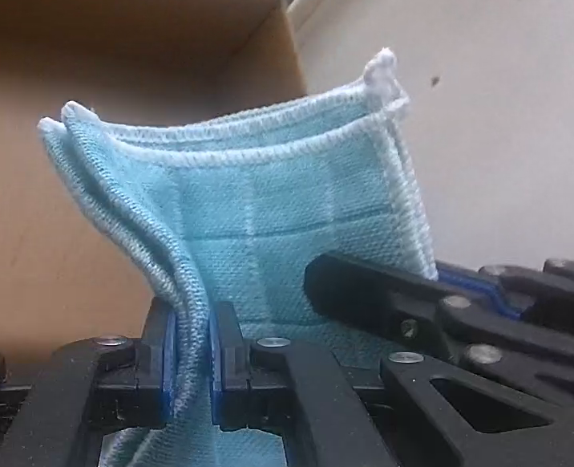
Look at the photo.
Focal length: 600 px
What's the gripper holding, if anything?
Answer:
a folded light-blue cloth
Are the camera and the folded light-blue woven cloth at (272, 215) less than 30 cm apart? Yes or no?
Answer:
yes
How much greater is the camera distance to the spot at pixel (458, 45) than to the spot at pixel (246, 273)? Answer in cm.
Answer:
~58.5 cm
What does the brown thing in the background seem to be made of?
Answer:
It looks like cardboard.
I'd like the distance from the camera to the spot at pixel (169, 182). Answer in cm.
Answer:
~15.6 cm
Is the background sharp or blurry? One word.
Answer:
Blurry
